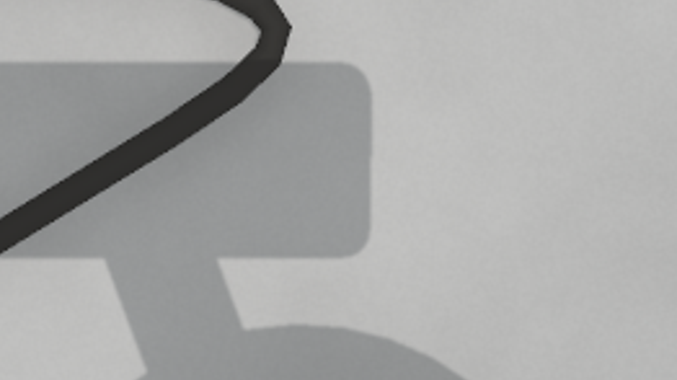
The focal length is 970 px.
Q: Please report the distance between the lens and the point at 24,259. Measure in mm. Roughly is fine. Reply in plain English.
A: It's roughly 138 mm from the lens.
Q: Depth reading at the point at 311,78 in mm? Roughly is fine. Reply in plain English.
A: It's roughly 144 mm from the lens.
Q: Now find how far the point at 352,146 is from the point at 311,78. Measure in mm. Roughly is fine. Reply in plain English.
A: approx 12 mm
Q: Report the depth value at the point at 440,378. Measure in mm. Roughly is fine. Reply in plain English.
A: Roughly 150 mm from the viewpoint.
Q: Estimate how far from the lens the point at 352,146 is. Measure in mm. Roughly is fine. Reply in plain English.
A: About 146 mm.
